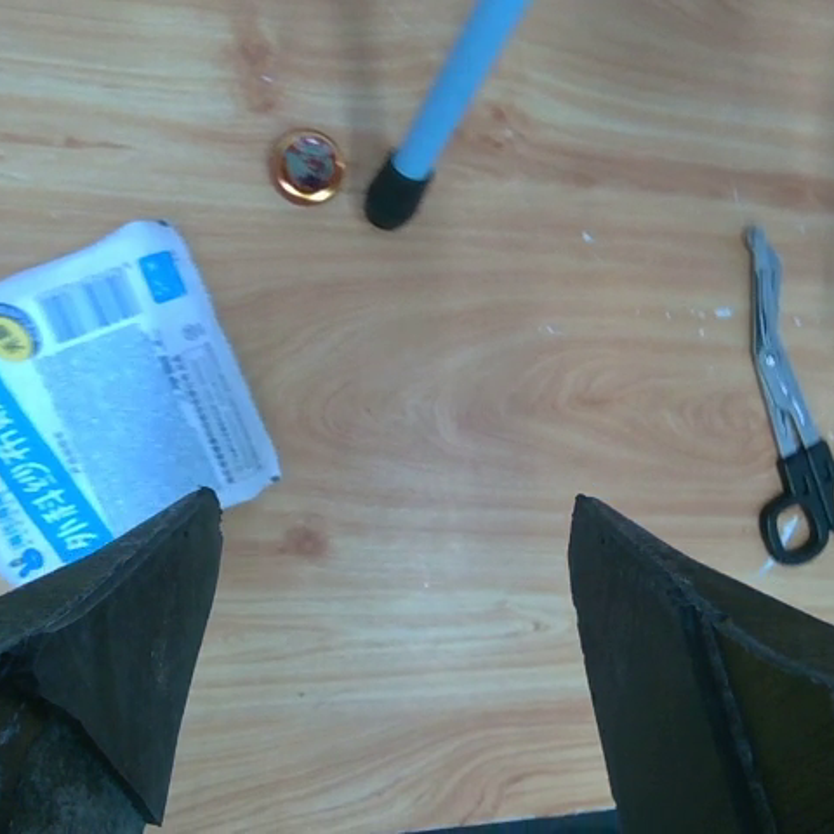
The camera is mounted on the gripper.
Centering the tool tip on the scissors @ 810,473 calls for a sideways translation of eighteen centimetres to the right.
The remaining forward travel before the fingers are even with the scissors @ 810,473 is eleven centimetres.
